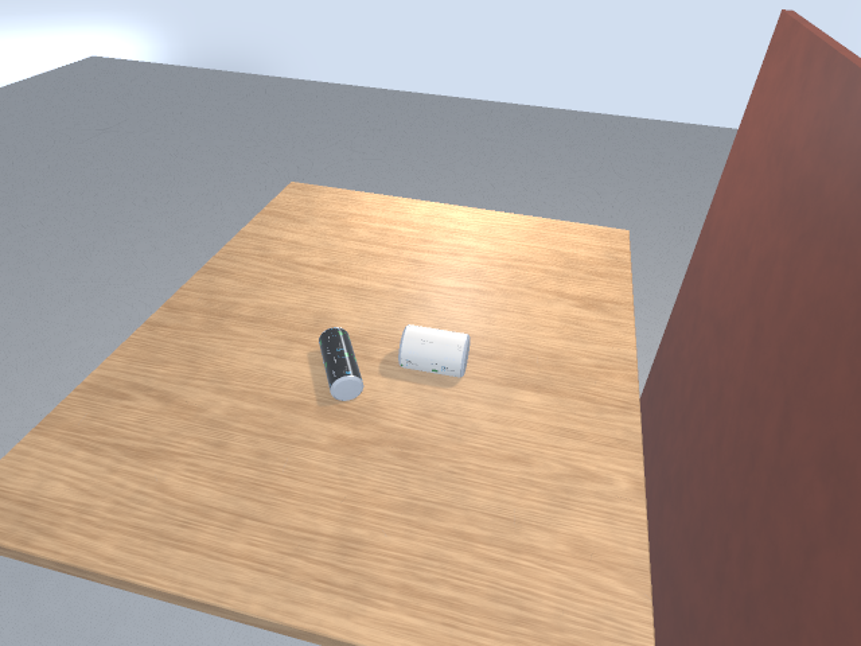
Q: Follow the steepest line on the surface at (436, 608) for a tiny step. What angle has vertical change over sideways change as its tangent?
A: 0°
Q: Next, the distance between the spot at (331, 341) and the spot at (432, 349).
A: 0.17 metres
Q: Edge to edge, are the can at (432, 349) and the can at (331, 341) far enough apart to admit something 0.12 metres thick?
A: No
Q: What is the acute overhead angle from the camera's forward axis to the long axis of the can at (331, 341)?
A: 18°
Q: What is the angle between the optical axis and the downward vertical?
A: 52°
